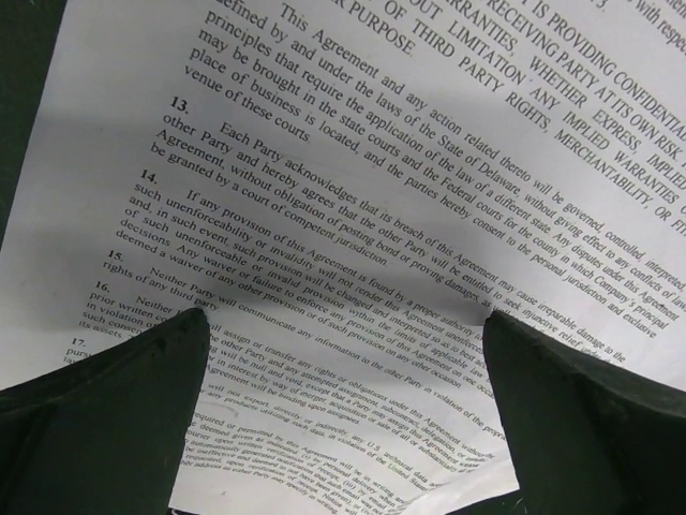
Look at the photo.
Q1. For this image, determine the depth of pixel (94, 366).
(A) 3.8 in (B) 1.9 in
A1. (A) 3.8 in

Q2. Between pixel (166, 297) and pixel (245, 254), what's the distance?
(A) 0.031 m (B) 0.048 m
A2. (A) 0.031 m

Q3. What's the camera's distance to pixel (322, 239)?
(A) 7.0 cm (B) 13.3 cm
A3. (B) 13.3 cm

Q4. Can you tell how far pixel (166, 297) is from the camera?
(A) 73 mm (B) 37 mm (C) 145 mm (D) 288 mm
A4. (C) 145 mm

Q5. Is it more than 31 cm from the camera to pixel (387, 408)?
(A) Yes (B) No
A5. (B) No

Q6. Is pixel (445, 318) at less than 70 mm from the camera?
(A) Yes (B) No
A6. (B) No

